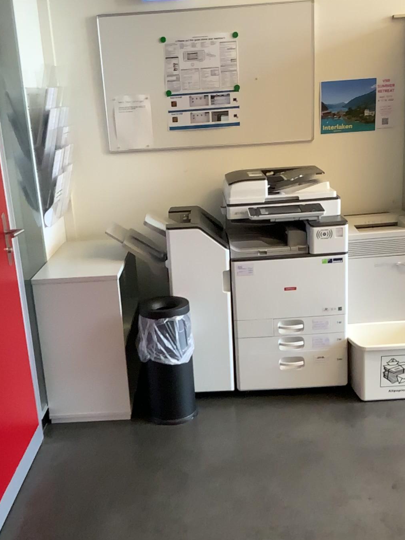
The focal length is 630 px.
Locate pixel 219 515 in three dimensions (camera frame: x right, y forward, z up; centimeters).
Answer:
(6, 245, -95)

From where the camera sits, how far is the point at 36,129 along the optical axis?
3478 millimetres

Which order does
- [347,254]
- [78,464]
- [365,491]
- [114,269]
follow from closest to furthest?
[365,491]
[78,464]
[114,269]
[347,254]

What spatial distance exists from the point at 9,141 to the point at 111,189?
0.94 meters

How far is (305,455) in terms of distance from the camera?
9.27 ft

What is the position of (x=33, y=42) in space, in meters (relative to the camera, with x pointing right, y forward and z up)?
(-0.92, 3.45, 1.24)

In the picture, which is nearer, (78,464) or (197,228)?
(78,464)

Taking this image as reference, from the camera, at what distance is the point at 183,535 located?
2343 millimetres

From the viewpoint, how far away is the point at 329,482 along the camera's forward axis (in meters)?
2.62

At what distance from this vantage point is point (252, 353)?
332 cm

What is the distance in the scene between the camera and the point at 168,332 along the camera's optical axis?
3.06 m

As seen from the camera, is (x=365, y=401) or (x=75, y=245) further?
(x=75, y=245)

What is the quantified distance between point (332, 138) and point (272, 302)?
1.11 metres

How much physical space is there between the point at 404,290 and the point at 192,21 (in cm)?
188

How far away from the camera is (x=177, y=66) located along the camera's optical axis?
3587 millimetres

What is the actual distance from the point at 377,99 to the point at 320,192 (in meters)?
0.77

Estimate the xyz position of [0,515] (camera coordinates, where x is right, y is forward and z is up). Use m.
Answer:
(-0.79, 2.47, -0.96)

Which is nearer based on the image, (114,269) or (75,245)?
(114,269)

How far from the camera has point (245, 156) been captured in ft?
12.2

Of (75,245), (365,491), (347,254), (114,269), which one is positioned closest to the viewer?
(365,491)

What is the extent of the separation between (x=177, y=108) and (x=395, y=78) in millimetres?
1242

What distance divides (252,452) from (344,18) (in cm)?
238

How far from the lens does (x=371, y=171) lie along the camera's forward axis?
12.3 feet
